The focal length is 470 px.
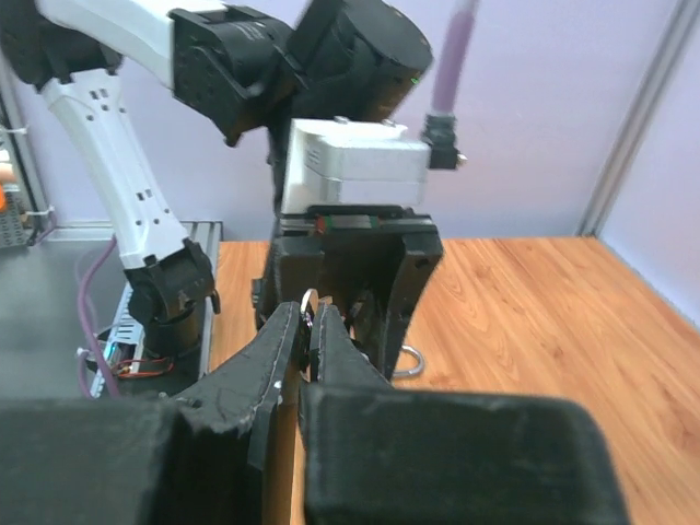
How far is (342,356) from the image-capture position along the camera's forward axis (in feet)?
0.32

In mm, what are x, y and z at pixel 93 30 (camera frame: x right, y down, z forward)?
(-202, -183, 353)

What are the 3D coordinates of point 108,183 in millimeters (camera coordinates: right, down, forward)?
(-245, -80, 459)

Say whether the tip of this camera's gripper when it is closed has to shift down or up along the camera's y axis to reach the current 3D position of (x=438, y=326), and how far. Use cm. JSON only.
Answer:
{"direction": "down", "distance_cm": 7.3}

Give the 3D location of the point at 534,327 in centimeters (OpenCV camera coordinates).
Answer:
(26.4, 9.3, 69.1)

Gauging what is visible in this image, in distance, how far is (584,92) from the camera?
2.659 ft

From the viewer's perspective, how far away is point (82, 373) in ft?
1.73

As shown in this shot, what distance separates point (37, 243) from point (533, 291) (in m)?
0.80

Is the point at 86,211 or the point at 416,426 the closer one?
the point at 416,426

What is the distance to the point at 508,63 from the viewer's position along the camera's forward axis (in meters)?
0.76

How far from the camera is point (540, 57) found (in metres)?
0.76

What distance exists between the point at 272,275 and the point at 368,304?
0.202 feet

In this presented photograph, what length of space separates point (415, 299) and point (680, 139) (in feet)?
2.50

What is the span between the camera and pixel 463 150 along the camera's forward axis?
83.5 cm

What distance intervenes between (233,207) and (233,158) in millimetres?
92

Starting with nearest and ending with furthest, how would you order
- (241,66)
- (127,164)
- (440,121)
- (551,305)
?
1. (440,121)
2. (241,66)
3. (127,164)
4. (551,305)

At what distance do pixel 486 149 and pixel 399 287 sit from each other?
0.68 metres

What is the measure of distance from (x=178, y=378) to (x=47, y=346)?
17.9 cm

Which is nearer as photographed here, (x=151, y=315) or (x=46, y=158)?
(x=151, y=315)

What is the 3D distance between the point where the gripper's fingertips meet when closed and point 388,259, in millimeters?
100

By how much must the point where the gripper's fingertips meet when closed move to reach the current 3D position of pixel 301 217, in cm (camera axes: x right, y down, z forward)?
(-0.8, -3.9, 7.2)

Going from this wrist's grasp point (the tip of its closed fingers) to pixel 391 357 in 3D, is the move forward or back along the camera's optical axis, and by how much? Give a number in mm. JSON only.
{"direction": "forward", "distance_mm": 107}

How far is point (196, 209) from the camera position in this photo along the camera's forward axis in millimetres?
809

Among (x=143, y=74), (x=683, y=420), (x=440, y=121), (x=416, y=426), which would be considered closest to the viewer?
(x=416, y=426)

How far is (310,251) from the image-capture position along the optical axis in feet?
0.69

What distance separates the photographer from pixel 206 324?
24.12 inches

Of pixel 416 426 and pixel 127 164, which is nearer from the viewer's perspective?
pixel 416 426
